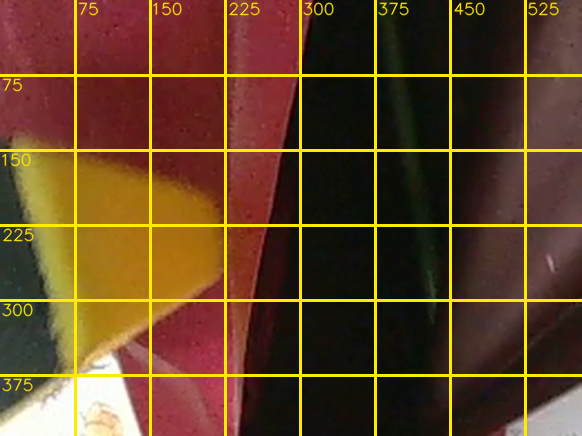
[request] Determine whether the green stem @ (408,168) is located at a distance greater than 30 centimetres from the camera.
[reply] no
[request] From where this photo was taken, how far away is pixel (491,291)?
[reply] 19.7 centimetres
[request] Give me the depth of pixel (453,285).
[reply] 20.0 centimetres
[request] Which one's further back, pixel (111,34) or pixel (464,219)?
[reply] pixel (111,34)
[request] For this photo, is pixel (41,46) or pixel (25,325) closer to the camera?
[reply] pixel (25,325)
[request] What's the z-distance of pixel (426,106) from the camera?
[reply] 20.4 centimetres
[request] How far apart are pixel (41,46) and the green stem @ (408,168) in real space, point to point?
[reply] 11.7 centimetres
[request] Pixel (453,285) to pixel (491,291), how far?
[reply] 0.9 centimetres
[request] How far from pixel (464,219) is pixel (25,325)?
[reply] 10.4 centimetres
